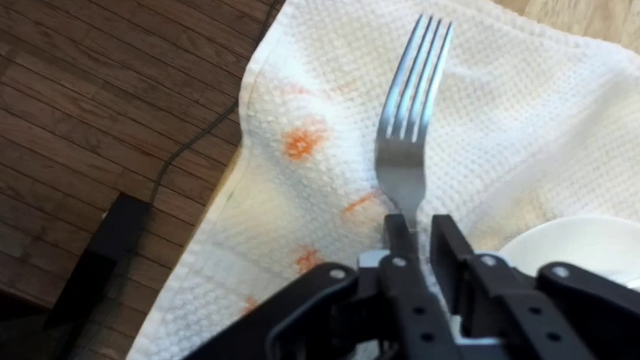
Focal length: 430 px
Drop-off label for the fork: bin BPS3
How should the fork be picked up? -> Grip it firmly by the handle and keep the tines clear of anything they could snag.
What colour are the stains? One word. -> Orange
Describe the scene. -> A metal fork lies on a stained, textured cloth, with black gripper fingers around its handle. Part of a round white object is visible at the right. To the left is a dark slatted wooden surface with a black box and a cable.
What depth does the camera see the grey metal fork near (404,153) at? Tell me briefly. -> Close to 206 millimetres.
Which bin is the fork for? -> Bin BPS3
